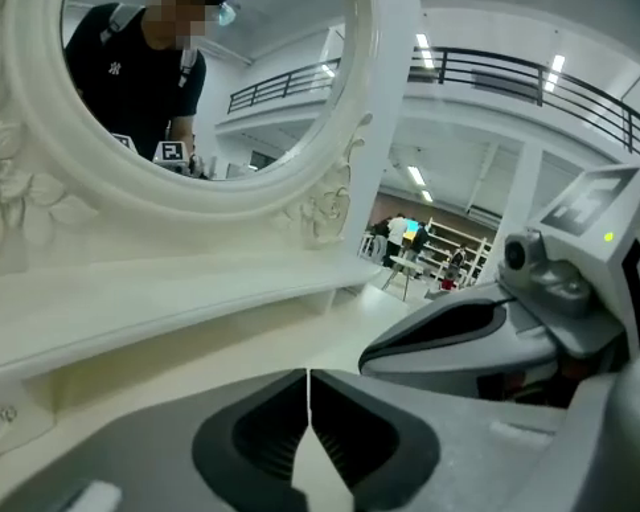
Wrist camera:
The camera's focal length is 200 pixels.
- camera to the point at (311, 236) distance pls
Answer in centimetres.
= 40.3
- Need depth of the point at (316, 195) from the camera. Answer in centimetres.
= 36.8
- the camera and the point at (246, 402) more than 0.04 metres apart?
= yep
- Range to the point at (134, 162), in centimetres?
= 13.2
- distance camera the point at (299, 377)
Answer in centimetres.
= 9.4
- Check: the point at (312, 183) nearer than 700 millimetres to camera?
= yep
